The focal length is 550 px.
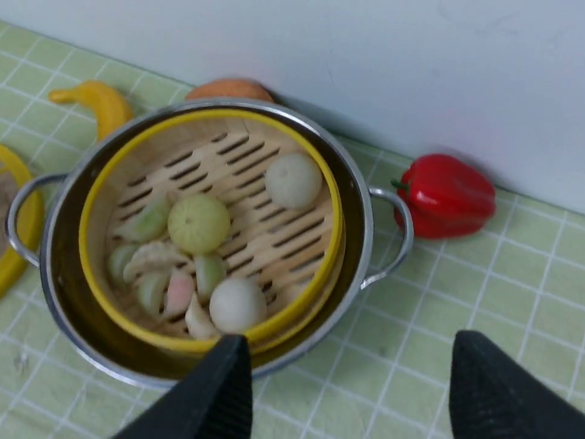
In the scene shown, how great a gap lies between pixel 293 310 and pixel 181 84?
0.33 metres

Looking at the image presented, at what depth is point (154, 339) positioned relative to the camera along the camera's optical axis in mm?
432

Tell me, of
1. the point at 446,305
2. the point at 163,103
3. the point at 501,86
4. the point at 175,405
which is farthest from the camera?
the point at 163,103

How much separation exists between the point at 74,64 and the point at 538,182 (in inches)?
20.85

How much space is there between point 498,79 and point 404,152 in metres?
0.16

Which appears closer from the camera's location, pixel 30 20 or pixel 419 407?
pixel 419 407

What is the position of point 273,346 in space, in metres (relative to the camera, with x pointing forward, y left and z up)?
(0.432, 0.015, -0.099)

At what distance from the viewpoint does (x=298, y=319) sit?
43.6 centimetres

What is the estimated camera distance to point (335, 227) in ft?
1.46

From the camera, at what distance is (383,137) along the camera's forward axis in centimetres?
55.7

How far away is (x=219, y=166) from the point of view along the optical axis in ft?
1.68

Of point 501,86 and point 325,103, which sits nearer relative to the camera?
point 501,86

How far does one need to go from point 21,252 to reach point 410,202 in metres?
0.33

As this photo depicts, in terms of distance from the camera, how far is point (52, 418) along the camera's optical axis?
485mm

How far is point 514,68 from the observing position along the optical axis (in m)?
0.40

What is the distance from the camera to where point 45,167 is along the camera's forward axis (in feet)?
2.00

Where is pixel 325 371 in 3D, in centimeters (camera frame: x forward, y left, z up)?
(48.1, -2.9, -13.3)

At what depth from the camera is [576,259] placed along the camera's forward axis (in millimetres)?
504

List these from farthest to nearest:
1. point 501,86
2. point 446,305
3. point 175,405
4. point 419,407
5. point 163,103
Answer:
point 163,103 > point 446,305 > point 419,407 > point 501,86 > point 175,405

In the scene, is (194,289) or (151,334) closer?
(151,334)

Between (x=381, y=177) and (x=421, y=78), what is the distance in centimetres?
12.8

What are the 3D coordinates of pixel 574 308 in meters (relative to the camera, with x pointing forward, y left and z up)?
(0.484, -0.255, -0.080)

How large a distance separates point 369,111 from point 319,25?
106mm
